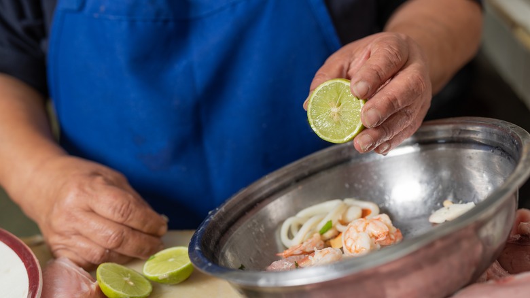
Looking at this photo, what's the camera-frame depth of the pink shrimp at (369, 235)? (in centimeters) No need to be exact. 73 cm
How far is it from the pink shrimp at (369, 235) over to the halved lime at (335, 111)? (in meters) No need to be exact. 0.10 m
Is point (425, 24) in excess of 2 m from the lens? no
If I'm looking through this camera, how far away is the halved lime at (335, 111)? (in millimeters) 753 mm
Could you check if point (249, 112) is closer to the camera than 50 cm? no
